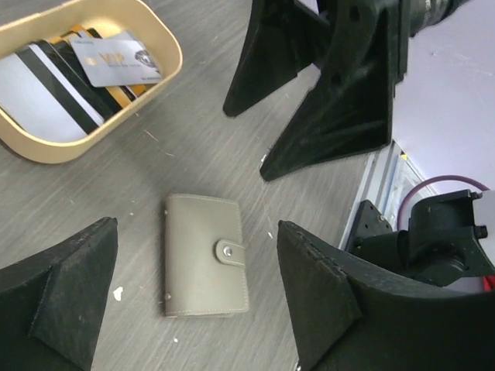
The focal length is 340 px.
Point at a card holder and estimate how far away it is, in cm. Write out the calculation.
Location: (205, 249)
Opposite edges: (206, 197), (206, 316)
Apparent size = 316 - 197 = 119 px
Physical size ~ 10.4 cm
Distance = focal length * physical size / apparent size = 340 * 10.4 / 119 = 29.7 cm
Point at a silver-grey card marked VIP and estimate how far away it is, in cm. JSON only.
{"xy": [116, 60], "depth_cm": 32.1}
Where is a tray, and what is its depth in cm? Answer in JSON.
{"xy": [109, 15], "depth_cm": 33.6}
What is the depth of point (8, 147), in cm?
25.6
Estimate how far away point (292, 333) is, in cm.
34.7
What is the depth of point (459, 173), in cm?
62.3
